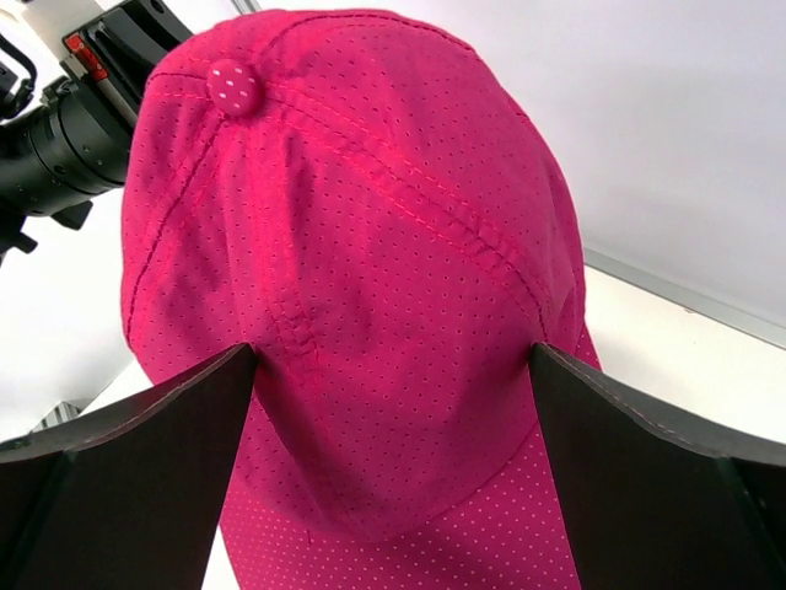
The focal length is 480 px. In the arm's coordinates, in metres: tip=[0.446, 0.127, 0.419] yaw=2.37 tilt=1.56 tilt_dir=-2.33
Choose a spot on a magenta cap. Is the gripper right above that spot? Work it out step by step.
Magenta cap: pixel (370, 221)
Where the gripper would land: (390, 357)
Offset right in the image ≈ 0.007 m, after correcting for the viewing angle (in raw pixels, the point is left of the landing spot)
Offset up in the image ≈ 0.026 m
Image right, in the arm's axes = (cos(yaw), sin(yaw)) = (cos(2.37), sin(2.37)) = (-0.717, 0.697)
Image up, in the arm's axes = (-sin(yaw), cos(yaw)) = (-0.697, -0.717)
Move = offset right · image right + offset up · image up = 0.007 · (-0.717, 0.697) + 0.026 · (-0.697, -0.717) = (-0.023, -0.014) m
Goal = tip + move = (0.446, 0.127) + (-0.023, -0.014) = (0.423, 0.113) m
Distance to move = √((-0.023)² + (-0.014)²) = 0.027 m
Lined up (within 0.02 m)? 0.027 ≥ 0.02, so no
